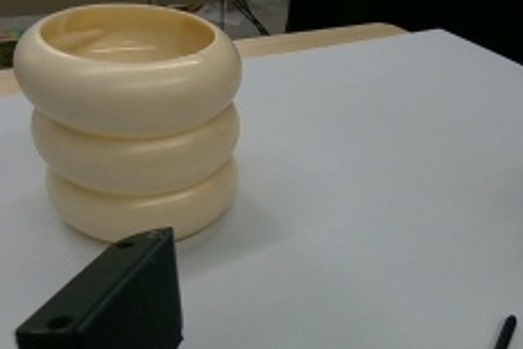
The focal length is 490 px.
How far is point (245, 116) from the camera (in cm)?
39.1
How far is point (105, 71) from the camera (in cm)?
20.0
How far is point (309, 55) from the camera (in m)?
0.517
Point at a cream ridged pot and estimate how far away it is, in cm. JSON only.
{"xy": [127, 69], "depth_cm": 20.3}
